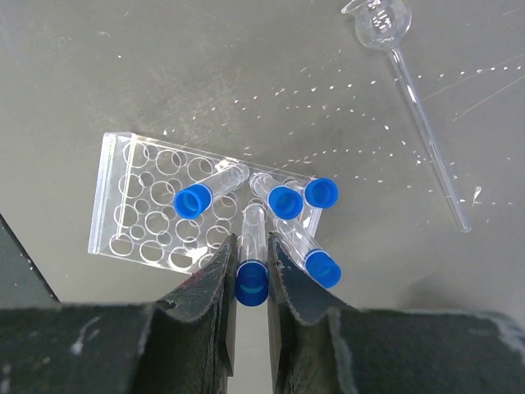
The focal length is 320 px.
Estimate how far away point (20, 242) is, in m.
0.231
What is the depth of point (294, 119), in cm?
21.4
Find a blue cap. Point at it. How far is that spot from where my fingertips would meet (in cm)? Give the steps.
Where the fingertips would meet: pixel (254, 243), depth: about 14.9 cm
Blue cap: pixel (194, 199), depth: about 13.5 cm
Ahead = object depth - fingertip depth = 13.5 - 14.9 = -1.4 cm
Right of the fingertips: about -2.5 cm
Down from the fingertips: about -2.0 cm
Distance = sqrt(ahead^2 + right^2 + down^2) = sqrt((-1.4)^2 + (-2.5)^2 + (-2.0)^2) = 3.5 cm
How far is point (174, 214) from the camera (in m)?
0.225
